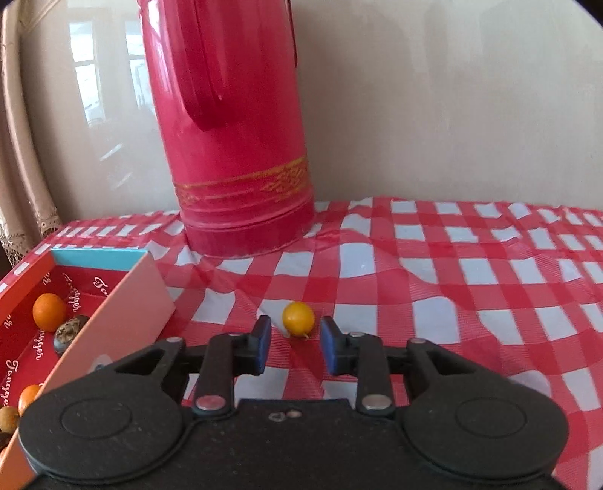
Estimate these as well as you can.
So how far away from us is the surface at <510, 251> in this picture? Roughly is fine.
Around 0.21 m
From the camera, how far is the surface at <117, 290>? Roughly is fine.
Around 0.15 m
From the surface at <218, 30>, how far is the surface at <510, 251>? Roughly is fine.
Around 0.32 m
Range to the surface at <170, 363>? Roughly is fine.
Around 0.07 m
